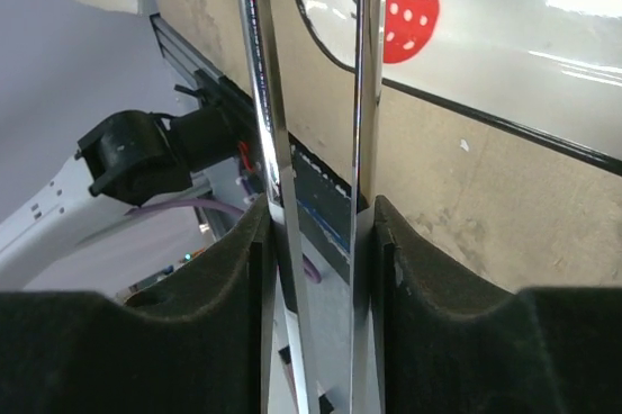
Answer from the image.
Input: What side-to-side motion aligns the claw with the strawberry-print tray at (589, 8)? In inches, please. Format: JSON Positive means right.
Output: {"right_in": 3.0}
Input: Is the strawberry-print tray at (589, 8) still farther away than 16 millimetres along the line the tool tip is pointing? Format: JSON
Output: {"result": true}
